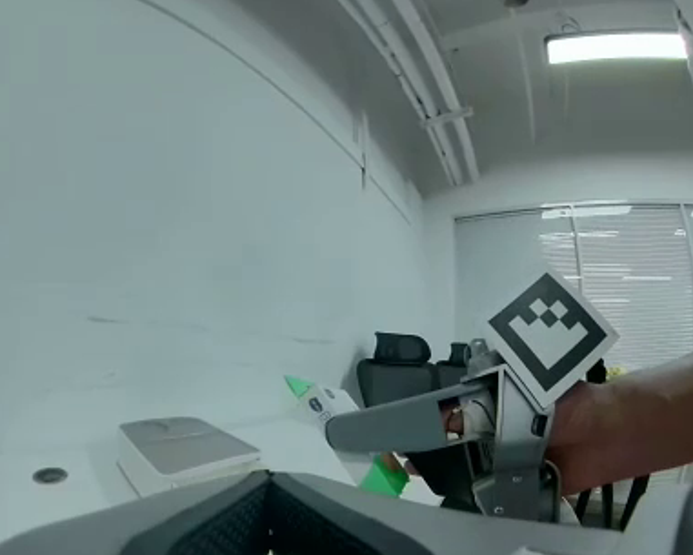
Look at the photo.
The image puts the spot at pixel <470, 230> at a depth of 2.85 meters.
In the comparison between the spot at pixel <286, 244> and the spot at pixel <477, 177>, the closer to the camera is the spot at pixel <286, 244>.
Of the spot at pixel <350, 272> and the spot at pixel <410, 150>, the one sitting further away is the spot at pixel <410, 150>.
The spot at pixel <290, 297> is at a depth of 1.05 meters.
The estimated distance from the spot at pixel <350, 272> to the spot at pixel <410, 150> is 2.21 meters.
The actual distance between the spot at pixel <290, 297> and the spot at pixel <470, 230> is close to 2.38 meters.
